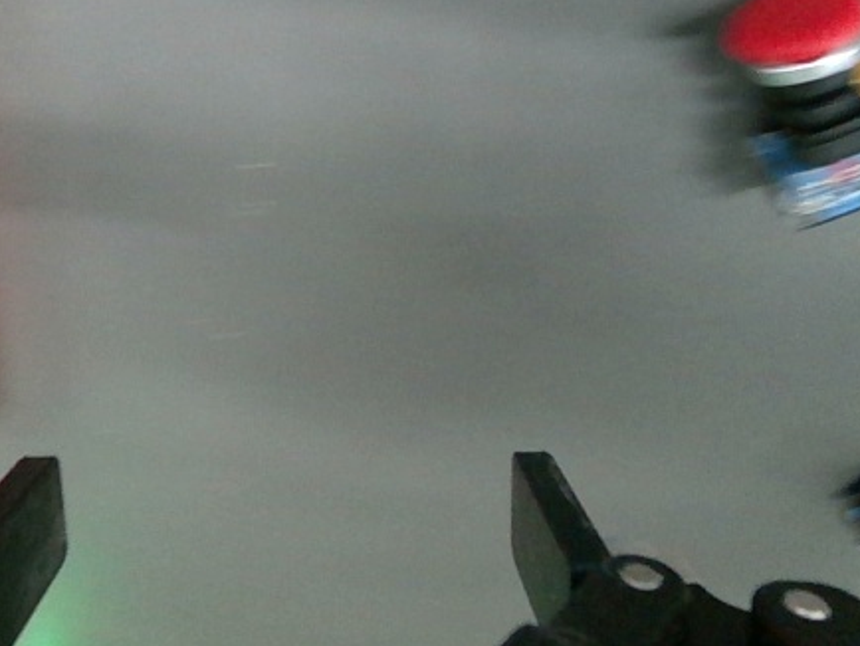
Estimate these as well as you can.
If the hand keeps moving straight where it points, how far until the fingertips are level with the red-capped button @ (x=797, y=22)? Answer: Roughly 8.2cm.
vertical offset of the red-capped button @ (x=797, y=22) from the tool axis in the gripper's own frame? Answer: Move 11.5cm up.
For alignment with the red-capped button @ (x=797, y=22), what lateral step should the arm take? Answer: About 15.2cm right.
